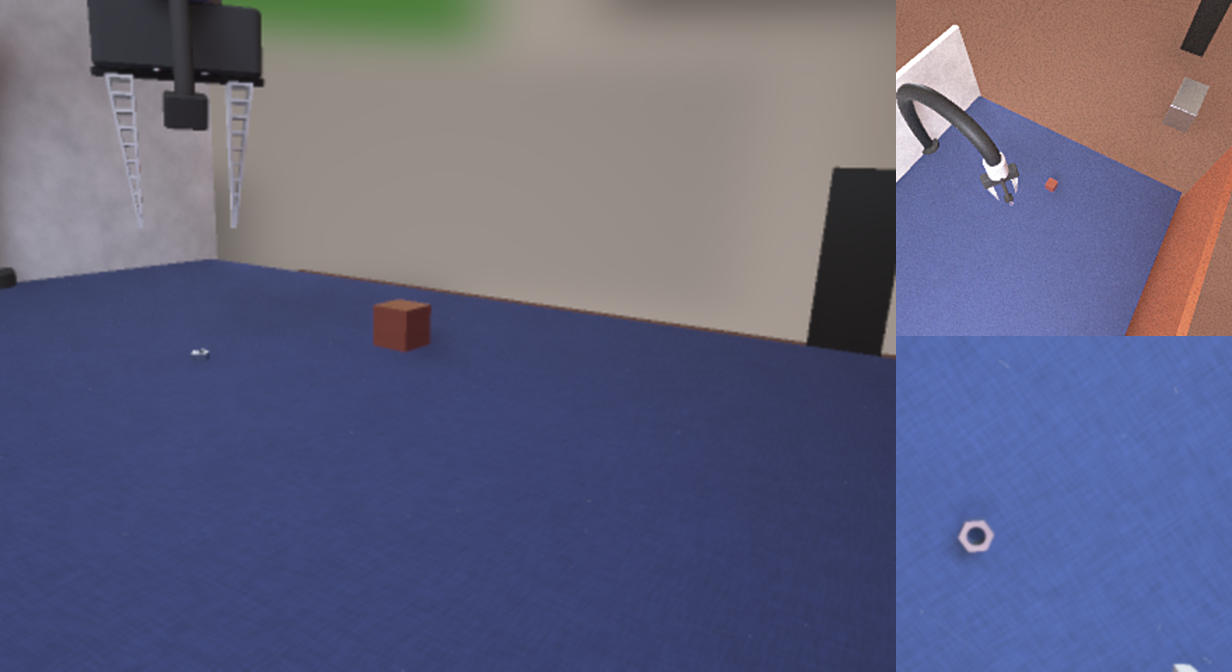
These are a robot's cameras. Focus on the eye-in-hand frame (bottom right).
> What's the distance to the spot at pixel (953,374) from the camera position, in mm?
Around 174mm.
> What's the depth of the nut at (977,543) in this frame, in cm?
Around 18.8cm.
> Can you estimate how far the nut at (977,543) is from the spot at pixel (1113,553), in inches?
Around 2.3in.
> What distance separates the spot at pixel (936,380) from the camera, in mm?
Around 174mm.
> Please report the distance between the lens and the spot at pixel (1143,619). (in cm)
Around 21.5cm.
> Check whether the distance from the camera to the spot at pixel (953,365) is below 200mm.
Yep.
